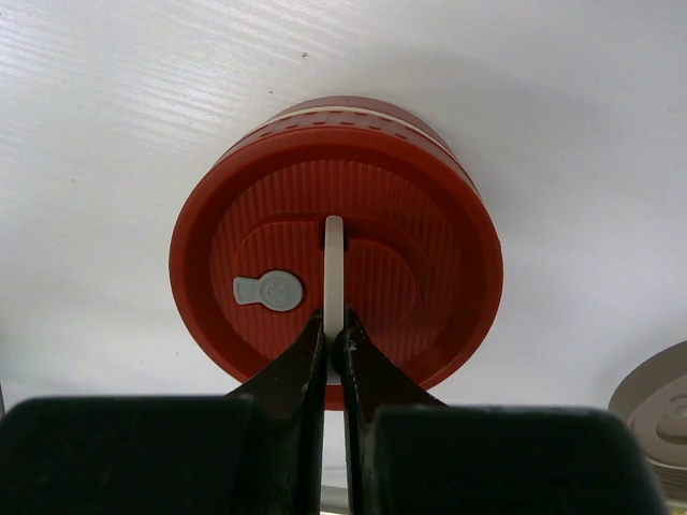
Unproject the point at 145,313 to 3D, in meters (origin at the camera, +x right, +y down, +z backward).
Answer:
(-0.119, 0.032, -0.251)

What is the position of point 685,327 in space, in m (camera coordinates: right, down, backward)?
(0.181, 0.035, -0.220)

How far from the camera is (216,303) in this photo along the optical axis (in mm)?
160

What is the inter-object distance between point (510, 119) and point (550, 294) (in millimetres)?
95

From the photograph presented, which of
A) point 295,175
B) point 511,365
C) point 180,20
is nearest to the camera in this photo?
point 295,175

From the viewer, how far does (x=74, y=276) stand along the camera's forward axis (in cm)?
24.1

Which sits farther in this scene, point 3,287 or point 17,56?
point 3,287

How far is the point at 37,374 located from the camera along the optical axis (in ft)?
0.950

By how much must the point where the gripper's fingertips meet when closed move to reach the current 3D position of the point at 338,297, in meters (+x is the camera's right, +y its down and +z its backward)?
(0.002, -0.010, 0.028)

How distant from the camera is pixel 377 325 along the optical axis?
0.502ft

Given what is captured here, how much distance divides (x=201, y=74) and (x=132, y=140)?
48 millimetres

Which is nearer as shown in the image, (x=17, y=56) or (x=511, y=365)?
(x=17, y=56)

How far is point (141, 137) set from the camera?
195mm

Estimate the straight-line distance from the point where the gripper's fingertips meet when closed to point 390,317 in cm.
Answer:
2.1

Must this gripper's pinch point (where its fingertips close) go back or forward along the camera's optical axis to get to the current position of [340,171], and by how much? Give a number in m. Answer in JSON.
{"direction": "back", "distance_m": 0.018}

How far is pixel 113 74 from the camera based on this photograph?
182 mm

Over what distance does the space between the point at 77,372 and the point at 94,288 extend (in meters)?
0.081

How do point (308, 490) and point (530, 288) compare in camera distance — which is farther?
point (530, 288)

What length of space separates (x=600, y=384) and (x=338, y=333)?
8.04 inches

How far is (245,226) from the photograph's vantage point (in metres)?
0.144

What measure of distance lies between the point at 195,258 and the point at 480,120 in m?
0.128

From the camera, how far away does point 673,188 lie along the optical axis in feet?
0.602

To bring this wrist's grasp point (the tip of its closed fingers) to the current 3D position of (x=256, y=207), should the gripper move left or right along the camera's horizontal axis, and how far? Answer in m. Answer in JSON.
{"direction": "left", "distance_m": 0.025}

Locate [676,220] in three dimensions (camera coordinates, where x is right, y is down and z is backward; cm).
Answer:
(15.3, -1.9, -19.1)

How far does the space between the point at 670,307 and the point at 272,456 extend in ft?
0.807

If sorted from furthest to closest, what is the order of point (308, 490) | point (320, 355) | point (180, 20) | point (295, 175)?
point (180, 20) > point (295, 175) > point (320, 355) > point (308, 490)

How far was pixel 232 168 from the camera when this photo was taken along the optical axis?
0.130 meters
